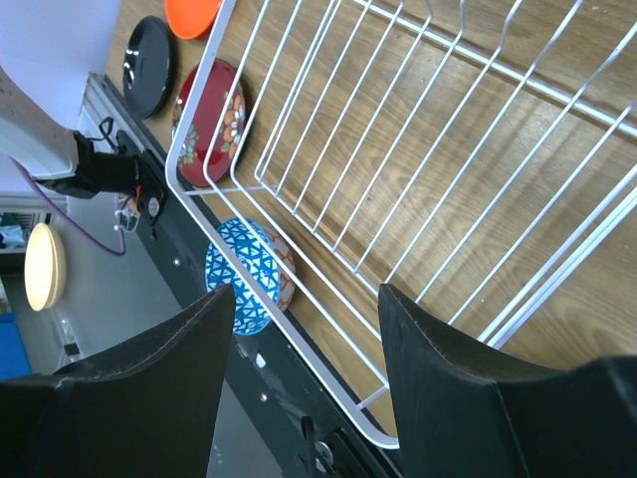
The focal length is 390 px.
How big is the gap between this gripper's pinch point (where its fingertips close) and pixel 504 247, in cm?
19.6

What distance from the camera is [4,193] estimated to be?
805mm

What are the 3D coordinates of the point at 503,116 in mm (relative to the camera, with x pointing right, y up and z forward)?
(132, 91, 282)

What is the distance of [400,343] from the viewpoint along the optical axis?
0.347 feet

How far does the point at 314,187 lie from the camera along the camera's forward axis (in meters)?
0.40

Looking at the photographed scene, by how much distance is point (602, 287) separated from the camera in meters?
0.25

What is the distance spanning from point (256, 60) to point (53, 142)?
0.27 m

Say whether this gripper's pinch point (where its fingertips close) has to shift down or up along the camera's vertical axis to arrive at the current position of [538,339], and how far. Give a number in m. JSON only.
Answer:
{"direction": "down", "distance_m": 0.049}

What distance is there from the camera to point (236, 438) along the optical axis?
1.633 ft

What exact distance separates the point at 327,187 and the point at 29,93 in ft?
2.30

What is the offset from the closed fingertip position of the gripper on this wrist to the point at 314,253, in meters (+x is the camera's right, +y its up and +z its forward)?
(-0.001, 0.007, 0.255)

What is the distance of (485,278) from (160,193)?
1.576 ft

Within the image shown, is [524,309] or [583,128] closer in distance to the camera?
[524,309]

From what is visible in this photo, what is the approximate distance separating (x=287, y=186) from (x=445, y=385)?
0.37m

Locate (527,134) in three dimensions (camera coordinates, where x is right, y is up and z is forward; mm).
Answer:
(145, 75, 273)

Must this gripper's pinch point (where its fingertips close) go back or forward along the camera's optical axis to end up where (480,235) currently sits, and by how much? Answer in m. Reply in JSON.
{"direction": "forward", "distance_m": 0.147}

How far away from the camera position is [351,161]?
36.9 cm

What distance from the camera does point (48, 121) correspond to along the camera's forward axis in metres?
0.45

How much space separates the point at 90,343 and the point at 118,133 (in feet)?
1.45

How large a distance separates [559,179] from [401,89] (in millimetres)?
147

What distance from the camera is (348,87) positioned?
369 mm

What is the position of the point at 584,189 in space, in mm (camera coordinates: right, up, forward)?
(172, 33, 252)

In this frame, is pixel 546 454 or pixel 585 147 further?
pixel 585 147

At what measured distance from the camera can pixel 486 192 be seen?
0.29 meters

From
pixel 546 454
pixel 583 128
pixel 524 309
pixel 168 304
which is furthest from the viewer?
pixel 168 304

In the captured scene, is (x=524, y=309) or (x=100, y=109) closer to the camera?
(x=524, y=309)

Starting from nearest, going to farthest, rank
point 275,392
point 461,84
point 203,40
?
point 461,84 < point 275,392 < point 203,40
